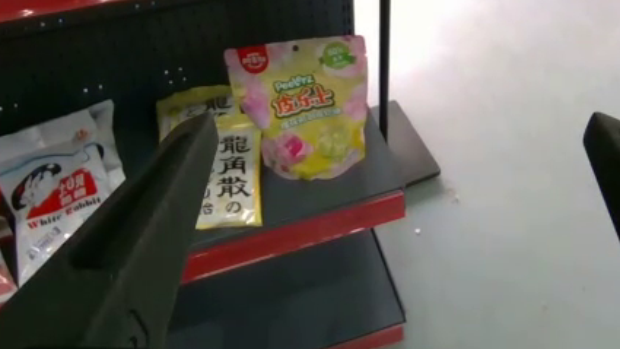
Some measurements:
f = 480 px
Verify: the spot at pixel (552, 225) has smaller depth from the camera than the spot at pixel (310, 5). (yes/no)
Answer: No
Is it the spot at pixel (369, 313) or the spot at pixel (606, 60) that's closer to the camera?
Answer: Of the spot at pixel (369, 313) and the spot at pixel (606, 60), the lower depth value goes to the spot at pixel (369, 313).
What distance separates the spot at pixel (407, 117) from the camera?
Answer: Measured from the camera, the spot at pixel (407, 117) is 146.9 centimetres away.
